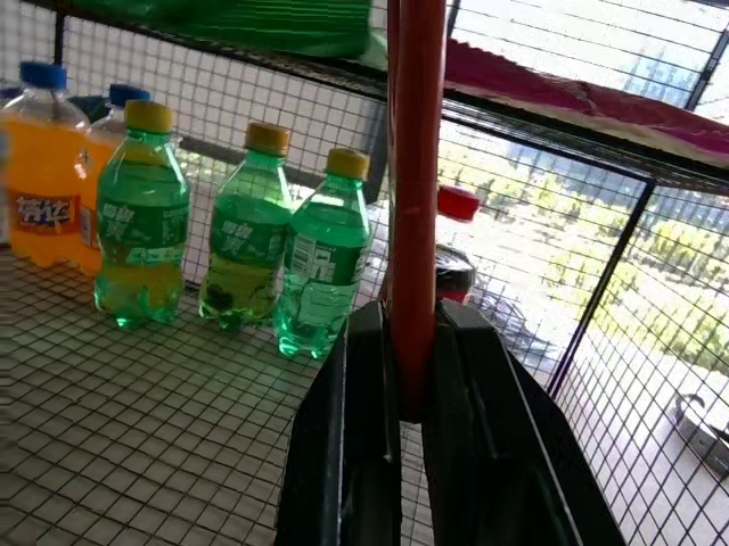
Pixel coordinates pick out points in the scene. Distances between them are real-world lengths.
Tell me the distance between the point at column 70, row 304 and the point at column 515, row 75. around 33.0 centimetres
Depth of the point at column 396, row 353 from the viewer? around 7.7 centimetres
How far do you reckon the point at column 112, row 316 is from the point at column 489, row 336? around 32.1 centimetres
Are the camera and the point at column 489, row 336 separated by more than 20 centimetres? no
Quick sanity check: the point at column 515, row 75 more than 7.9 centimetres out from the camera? yes
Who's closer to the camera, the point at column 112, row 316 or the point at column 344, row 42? the point at column 344, row 42
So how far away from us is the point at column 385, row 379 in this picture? around 6.9 centimetres
